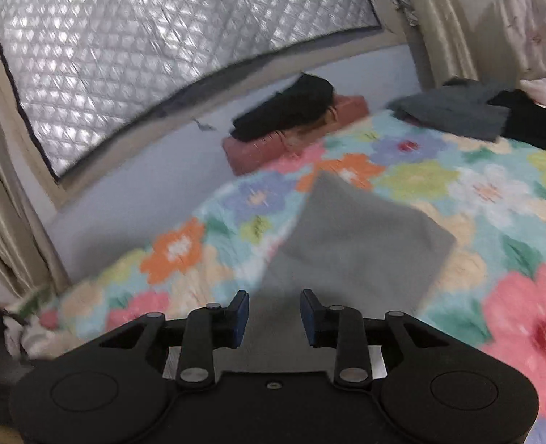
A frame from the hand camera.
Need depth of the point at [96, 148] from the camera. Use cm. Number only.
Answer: 76.3
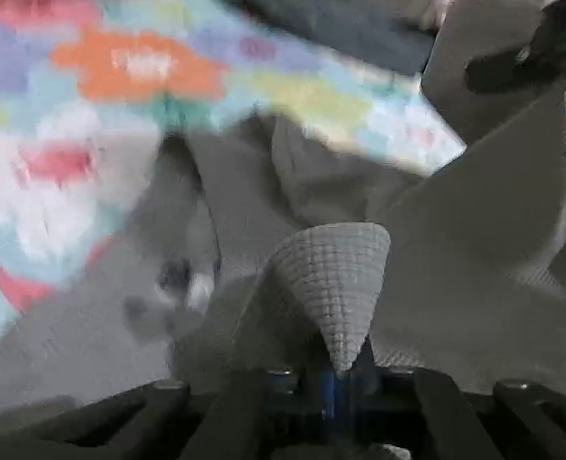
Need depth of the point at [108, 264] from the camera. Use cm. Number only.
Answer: 22.0
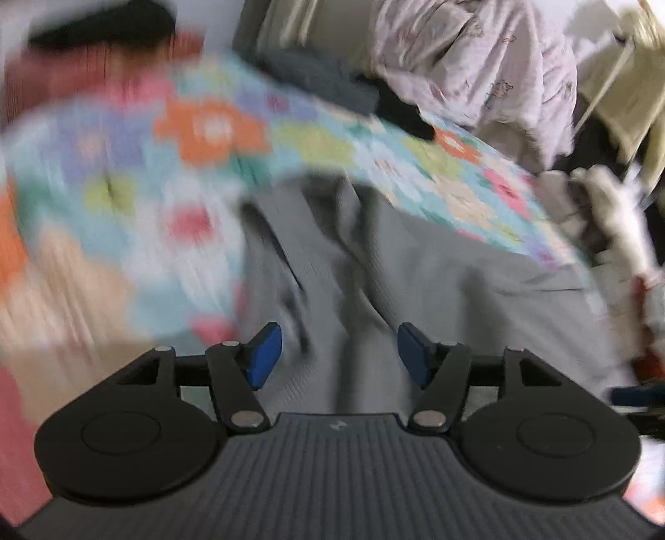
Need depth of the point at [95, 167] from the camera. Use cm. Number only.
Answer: 29.9
